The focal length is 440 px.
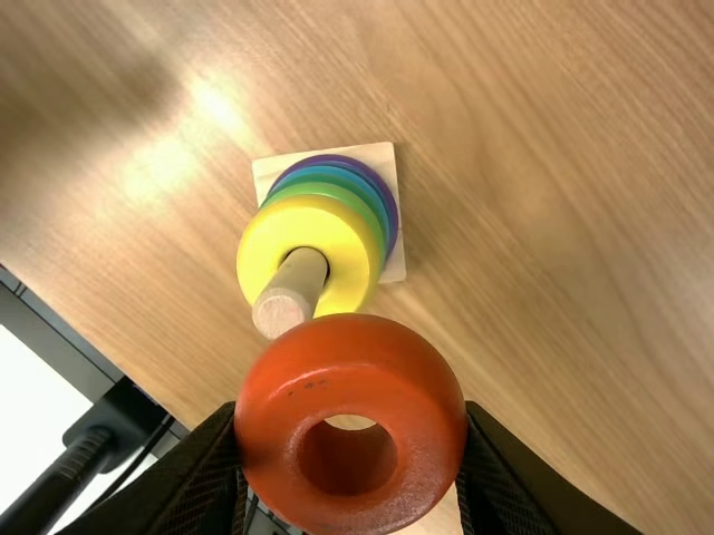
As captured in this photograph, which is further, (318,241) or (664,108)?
(664,108)

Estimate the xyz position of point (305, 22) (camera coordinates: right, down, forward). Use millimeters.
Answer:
(-26, -145, 251)

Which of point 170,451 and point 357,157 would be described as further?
point 357,157

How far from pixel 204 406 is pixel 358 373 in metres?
0.27

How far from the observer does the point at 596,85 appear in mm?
257

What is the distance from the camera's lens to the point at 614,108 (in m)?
0.26

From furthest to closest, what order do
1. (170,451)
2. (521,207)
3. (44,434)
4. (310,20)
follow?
(44,434)
(521,207)
(310,20)
(170,451)

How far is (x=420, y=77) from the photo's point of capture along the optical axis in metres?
0.26

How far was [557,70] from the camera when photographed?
25.5 centimetres

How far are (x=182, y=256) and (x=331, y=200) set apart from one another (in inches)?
6.53

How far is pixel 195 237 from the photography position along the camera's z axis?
0.28m

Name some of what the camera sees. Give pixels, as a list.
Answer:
- yellow ring (267, 242)
- orange ring (347, 352)

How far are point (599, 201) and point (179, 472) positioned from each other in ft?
0.95

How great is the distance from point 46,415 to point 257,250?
0.906 ft

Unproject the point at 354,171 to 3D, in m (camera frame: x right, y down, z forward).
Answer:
(0.002, -0.049, 0.216)

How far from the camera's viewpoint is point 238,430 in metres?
0.09

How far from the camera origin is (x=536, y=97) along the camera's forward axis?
259 millimetres

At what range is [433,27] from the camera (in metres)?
0.25
